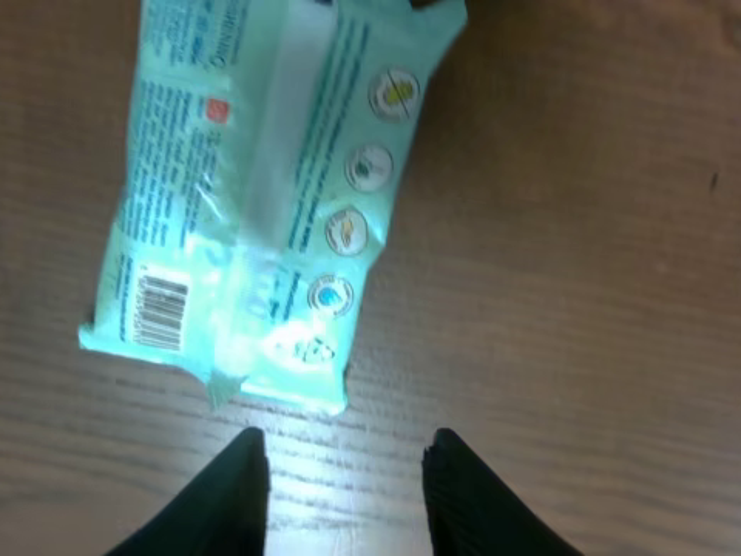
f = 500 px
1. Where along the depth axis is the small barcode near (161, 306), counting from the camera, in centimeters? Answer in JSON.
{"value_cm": 14.1}
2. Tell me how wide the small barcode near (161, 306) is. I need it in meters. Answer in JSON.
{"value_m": 0.013}
